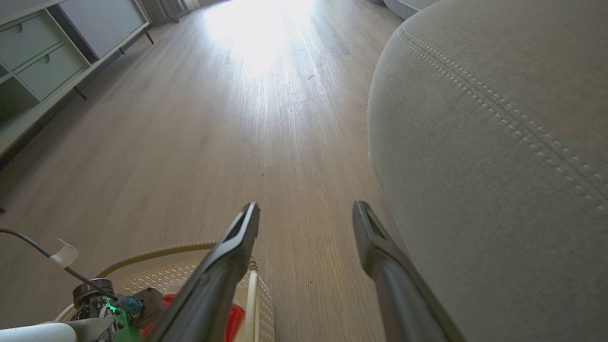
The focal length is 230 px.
farthest of the point at (x=556, y=150) and the point at (x=391, y=84) = the point at (x=391, y=84)
the point at (x=281, y=308) distance from lens = 40.3 cm
point-to-point distance the point at (x=391, y=84)–the point at (x=469, y=56) = 9.4 cm
the point at (x=369, y=45) to the point at (x=281, y=308) dist = 103.7 cm
